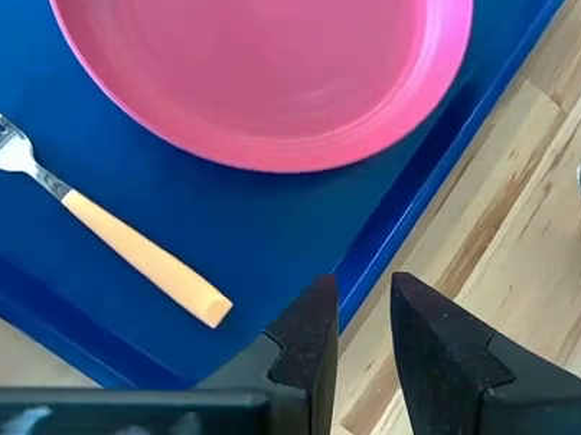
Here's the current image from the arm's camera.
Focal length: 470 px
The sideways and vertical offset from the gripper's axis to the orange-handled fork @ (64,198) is 15.6 centimetres left and 2.4 centimetres down.
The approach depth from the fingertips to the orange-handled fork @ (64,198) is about 14.7 centimetres.
